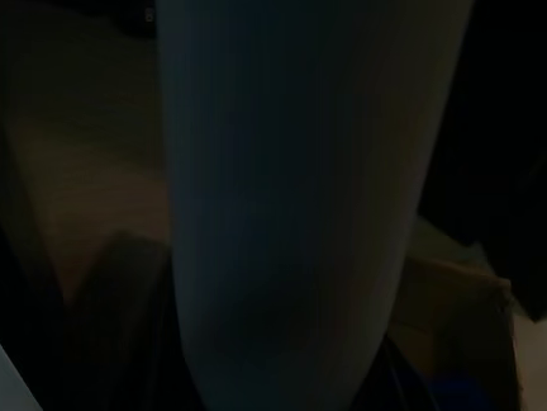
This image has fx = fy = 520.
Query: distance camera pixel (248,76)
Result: Somewhere near 48 millimetres.
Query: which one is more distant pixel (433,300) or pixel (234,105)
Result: Pixel (433,300), it's more distant.
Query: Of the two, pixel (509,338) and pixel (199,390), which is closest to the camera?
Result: Pixel (199,390) is nearer the lens.
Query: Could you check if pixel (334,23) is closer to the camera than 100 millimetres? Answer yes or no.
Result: yes
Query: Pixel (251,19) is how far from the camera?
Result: About 45 millimetres from the camera.
